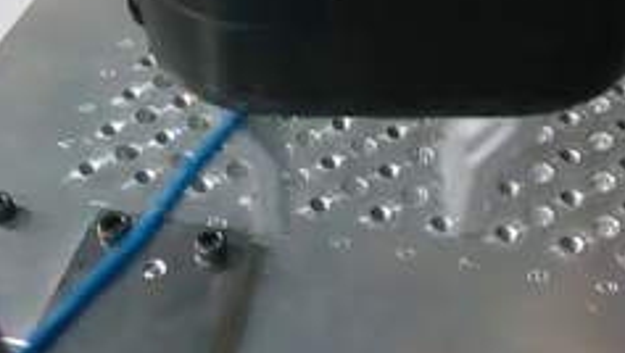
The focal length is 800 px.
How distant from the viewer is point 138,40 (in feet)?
1.063

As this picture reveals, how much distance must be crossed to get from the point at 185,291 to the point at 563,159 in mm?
139

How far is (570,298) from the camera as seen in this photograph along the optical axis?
0.778 feet

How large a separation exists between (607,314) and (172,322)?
125mm

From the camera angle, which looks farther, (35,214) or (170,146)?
(170,146)

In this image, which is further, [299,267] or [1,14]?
[1,14]

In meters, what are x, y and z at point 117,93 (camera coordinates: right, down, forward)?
(-0.073, -0.031, 0.301)

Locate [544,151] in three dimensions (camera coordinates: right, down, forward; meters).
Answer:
(0.081, -0.009, 0.281)

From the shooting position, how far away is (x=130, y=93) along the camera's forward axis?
30.3cm

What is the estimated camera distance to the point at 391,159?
0.910ft

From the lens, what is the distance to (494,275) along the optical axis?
24.3cm

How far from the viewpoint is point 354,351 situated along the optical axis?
22.4 cm

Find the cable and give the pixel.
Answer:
[133,241]

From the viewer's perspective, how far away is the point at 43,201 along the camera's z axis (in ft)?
0.856

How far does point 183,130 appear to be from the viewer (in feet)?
0.939

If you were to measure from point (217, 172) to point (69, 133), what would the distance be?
5.7 centimetres

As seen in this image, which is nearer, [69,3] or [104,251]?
[104,251]
